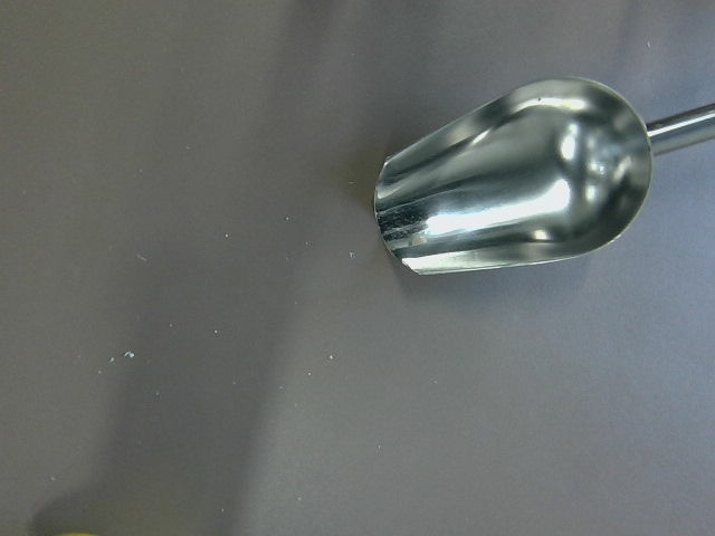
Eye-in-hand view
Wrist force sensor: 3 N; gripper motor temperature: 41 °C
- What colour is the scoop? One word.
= Silver
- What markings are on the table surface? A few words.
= Small scattered pale specks
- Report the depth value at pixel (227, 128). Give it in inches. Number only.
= 12.2
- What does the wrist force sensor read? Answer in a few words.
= 3 N
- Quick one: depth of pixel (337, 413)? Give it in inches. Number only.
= 12.3
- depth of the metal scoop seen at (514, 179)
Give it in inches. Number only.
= 11.4
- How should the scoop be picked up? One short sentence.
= Grip it firmly by its thin handle.
